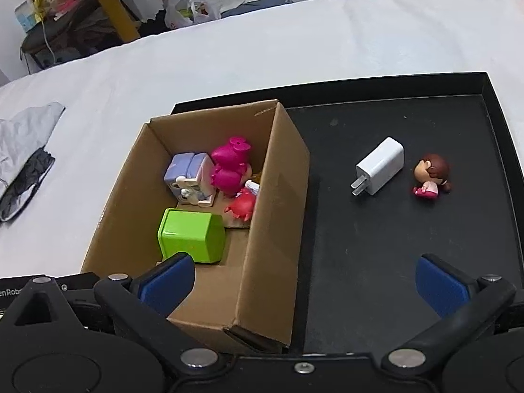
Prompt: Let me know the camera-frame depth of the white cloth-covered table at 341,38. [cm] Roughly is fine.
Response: 51 cm.

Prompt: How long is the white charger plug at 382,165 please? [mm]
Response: 64 mm.

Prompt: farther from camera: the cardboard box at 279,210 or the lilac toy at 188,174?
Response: The lilac toy.

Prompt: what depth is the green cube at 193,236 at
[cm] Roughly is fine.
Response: 29 cm.

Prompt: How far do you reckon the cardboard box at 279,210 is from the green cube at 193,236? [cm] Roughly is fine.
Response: 9 cm.

